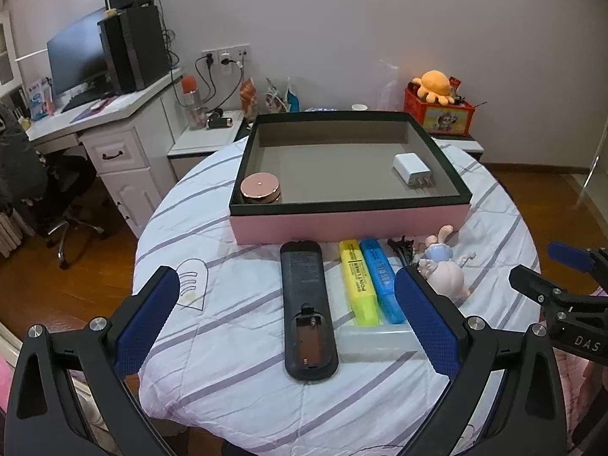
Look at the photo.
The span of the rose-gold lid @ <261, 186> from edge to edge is 4.4 cm.
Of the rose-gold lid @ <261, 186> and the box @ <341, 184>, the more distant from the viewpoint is the box.
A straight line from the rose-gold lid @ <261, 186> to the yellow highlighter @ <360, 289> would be 15.0 cm long.
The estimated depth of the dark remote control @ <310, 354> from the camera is 18.3 cm.
